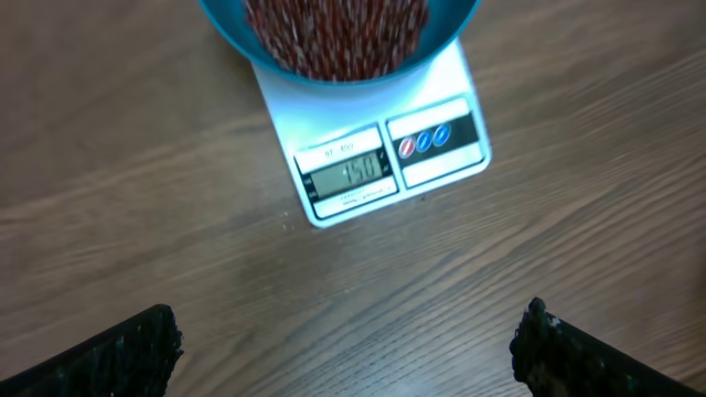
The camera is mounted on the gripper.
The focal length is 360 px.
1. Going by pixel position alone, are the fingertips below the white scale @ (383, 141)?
Yes.
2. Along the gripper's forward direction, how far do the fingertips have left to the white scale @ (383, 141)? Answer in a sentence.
Projected onto the approach axis, the distance from the fingertips to the white scale @ (383, 141) comes to 196 millimeters.
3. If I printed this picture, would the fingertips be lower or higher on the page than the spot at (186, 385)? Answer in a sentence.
The fingertips are higher in the picture.
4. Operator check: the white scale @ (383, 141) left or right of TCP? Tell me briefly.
Measured against the claw, the white scale @ (383, 141) lies right.
